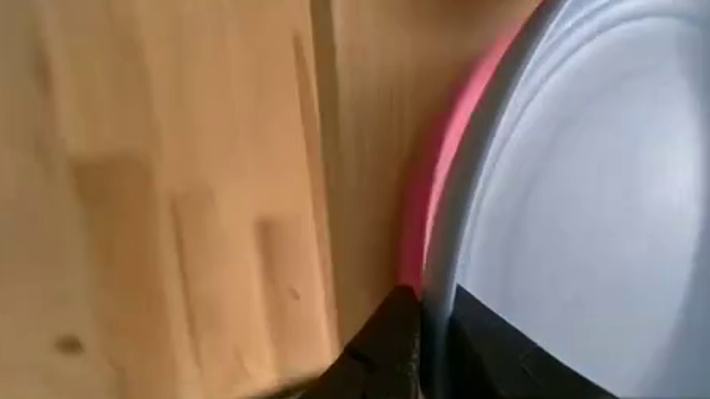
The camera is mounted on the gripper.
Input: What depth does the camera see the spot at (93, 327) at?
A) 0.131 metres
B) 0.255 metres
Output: B) 0.255 metres
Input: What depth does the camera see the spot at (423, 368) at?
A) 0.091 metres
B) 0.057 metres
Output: A) 0.091 metres
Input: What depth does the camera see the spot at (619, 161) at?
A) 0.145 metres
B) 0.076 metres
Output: A) 0.145 metres
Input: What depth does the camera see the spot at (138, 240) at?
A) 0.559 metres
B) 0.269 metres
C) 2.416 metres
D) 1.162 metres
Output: B) 0.269 metres
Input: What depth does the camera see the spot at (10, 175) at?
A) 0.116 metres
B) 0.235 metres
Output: B) 0.235 metres
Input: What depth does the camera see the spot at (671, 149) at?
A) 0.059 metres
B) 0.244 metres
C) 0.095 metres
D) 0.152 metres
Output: D) 0.152 metres
